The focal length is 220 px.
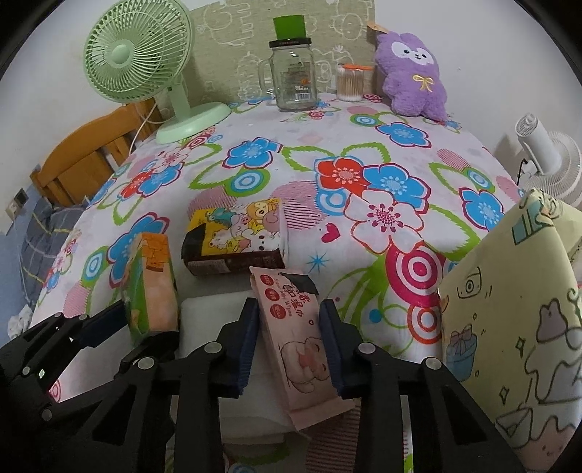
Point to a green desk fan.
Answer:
(146, 66)

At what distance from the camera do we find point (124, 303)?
0.374 feet

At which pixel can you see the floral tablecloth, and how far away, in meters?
(364, 164), 0.218 meters

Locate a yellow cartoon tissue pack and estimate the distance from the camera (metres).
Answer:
(236,237), 0.144 metres

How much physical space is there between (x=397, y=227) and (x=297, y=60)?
312 millimetres

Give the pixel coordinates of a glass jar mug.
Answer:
[293, 73]

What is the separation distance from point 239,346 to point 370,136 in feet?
0.944

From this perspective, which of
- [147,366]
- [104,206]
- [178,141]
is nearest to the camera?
[147,366]

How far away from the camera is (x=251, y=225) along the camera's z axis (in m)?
0.147

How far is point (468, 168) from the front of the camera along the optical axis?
20.5 cm

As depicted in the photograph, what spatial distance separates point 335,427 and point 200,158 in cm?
32.4

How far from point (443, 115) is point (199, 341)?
18.99 inches

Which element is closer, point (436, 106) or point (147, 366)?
point (147, 366)

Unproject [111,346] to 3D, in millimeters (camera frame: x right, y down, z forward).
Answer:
(-144, 79, 126)

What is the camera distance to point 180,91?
12.61 inches

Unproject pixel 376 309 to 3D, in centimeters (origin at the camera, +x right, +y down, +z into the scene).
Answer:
(5.4, 3.7, 12.8)

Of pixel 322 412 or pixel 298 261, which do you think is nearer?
pixel 322 412

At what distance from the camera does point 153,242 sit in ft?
0.402

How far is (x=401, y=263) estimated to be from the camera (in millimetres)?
144

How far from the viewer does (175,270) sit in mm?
164

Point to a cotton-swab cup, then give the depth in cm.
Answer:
(351, 84), 33.2 cm

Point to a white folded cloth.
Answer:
[207,320]

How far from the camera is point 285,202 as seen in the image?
19.4cm
